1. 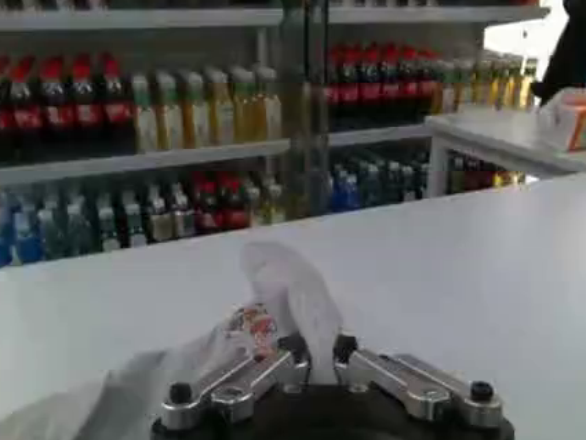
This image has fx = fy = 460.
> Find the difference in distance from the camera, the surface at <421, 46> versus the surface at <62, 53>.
around 1.5 ft
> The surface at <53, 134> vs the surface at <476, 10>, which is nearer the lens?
the surface at <53, 134>
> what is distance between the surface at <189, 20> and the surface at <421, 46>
around 3.4 ft
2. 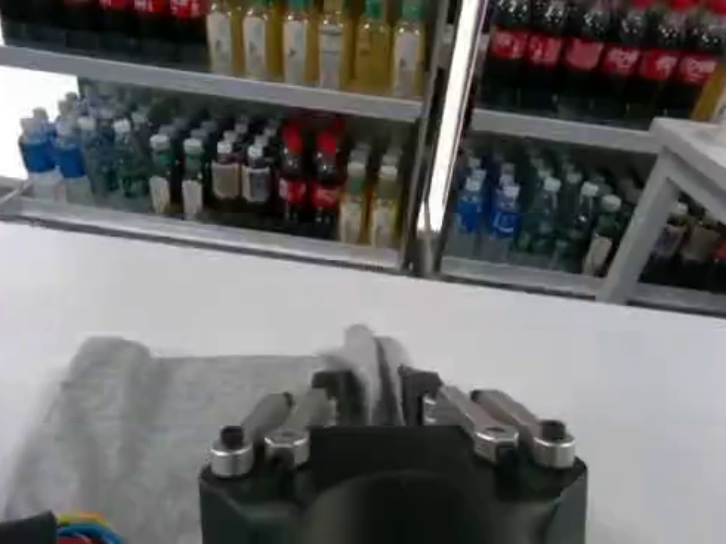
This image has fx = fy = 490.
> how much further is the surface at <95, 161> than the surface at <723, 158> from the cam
around 1.4 ft
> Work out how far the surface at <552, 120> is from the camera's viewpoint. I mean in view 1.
around 3.4 ft
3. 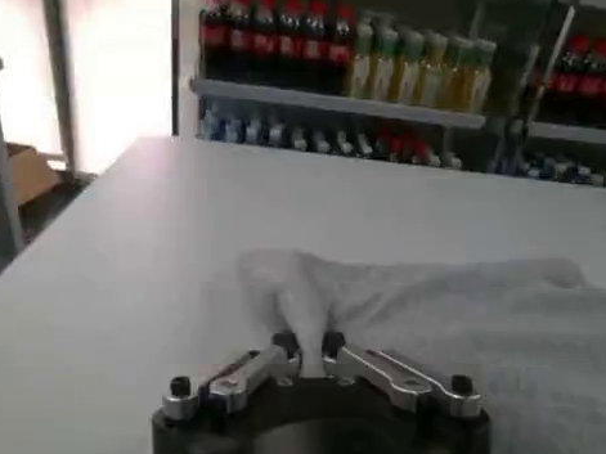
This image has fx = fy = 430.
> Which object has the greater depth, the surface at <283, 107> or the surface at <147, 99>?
the surface at <147, 99>
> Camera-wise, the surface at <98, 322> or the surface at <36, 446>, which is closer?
the surface at <36, 446>
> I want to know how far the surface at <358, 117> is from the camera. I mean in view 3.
around 5.1 ft
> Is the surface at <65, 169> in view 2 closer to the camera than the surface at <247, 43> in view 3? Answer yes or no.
yes
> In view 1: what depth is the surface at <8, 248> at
around 4.0 ft
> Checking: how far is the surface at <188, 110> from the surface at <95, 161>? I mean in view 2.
around 0.7 ft
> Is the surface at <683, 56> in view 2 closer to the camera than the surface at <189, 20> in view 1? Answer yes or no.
yes
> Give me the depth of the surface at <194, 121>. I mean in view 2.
around 3.4 ft
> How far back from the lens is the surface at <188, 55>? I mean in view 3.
around 4.2 ft
